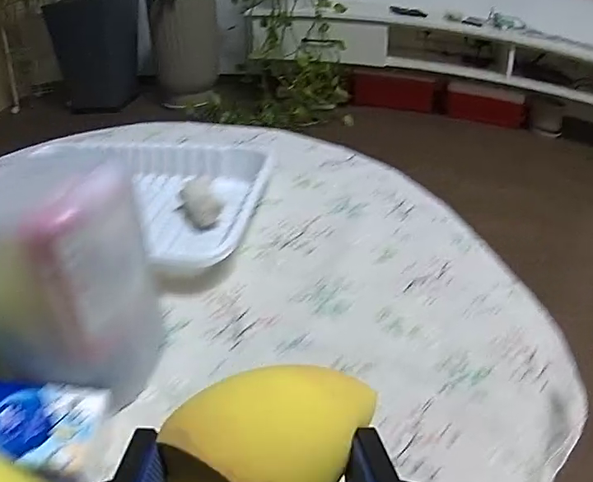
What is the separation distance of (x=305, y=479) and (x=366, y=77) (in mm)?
2005

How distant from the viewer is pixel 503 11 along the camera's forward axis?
1.858m

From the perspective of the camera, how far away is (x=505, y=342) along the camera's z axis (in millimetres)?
312

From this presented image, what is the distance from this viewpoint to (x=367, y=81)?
196.3cm

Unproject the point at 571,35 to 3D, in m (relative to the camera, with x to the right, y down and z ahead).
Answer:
(1.183, -0.923, 1.827)

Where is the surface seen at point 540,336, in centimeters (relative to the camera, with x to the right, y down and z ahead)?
(16.9, 6.0, 31.6)

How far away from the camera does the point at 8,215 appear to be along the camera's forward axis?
21.0 centimetres

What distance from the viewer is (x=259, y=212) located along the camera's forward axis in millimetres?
447

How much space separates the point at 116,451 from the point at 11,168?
0.173 meters

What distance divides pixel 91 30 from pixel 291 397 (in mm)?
2103

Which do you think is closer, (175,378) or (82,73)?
(175,378)

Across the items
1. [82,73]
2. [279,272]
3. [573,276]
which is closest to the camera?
[279,272]

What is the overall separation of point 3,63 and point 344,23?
1.710m

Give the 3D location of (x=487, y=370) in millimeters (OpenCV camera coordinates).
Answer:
(120, 77, 292)

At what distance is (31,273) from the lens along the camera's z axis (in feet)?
0.700

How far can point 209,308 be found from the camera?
0.338 m

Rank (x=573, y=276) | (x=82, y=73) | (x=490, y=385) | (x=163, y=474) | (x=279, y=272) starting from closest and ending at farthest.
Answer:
(x=163, y=474) → (x=490, y=385) → (x=279, y=272) → (x=573, y=276) → (x=82, y=73)

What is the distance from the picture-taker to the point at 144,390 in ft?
0.903

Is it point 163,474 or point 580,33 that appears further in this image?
point 580,33

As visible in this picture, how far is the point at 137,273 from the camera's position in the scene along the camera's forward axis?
260 millimetres

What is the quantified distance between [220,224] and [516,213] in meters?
1.220

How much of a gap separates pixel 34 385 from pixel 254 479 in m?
0.200

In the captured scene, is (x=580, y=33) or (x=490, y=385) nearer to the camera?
(x=490, y=385)
